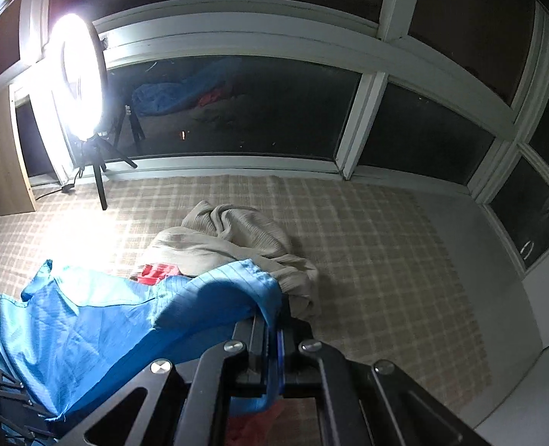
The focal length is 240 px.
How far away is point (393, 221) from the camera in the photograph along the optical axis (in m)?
0.57

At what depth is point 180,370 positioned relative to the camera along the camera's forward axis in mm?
65

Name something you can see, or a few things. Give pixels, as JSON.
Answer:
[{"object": "glaring ring light", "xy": [77, 78]}, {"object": "blue garment", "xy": [119, 320]}, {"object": "dark window", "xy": [234, 109]}]

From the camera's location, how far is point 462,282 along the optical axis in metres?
0.47

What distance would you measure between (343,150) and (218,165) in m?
0.34

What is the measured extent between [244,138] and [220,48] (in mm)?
261

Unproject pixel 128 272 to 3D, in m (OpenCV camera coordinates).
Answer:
(-0.281, 0.090, 0.387)

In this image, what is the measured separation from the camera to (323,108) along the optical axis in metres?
0.55

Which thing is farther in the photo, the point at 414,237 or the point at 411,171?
the point at 411,171

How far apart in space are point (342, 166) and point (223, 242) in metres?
0.42

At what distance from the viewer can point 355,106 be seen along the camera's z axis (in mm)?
525

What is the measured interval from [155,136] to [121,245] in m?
0.30

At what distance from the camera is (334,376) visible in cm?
5.9

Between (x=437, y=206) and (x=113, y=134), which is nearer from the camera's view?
(x=113, y=134)

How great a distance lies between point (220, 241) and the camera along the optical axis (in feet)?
1.33

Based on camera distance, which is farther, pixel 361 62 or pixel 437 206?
pixel 437 206

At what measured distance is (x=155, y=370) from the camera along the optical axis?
2.28 inches

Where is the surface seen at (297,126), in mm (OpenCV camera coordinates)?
(59, -251, 581)
